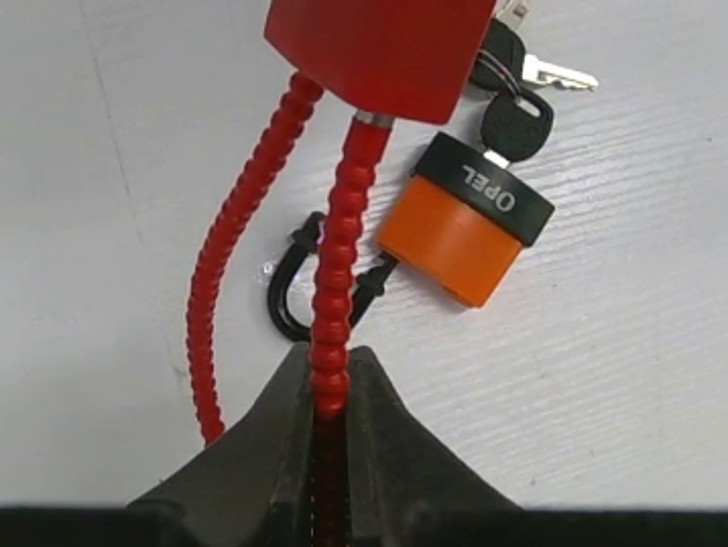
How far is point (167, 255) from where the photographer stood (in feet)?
0.85

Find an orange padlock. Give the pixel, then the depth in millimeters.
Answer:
(464, 228), 252 millimeters

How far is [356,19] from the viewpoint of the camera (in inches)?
3.69

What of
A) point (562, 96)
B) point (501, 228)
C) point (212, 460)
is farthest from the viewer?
point (562, 96)

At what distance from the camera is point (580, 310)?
0.910 ft

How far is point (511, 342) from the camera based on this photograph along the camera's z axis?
10.77 inches

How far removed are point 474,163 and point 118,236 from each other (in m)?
0.12

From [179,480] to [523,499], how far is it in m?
0.21

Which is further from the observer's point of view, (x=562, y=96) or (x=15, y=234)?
(x=562, y=96)

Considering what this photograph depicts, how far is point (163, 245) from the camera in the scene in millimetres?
260

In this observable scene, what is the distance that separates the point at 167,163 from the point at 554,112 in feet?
0.42

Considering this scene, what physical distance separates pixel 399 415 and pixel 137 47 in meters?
0.20

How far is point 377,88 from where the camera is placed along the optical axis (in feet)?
0.31

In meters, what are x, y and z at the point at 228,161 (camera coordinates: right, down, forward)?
(-0.045, -0.038, 0.264)

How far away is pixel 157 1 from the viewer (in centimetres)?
26.4

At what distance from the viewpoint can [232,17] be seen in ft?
0.88

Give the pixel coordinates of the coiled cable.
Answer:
(344, 220)

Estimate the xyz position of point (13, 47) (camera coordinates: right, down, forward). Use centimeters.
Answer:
(-11.6, -7.5, 25.7)

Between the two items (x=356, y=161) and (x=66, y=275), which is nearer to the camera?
(x=356, y=161)
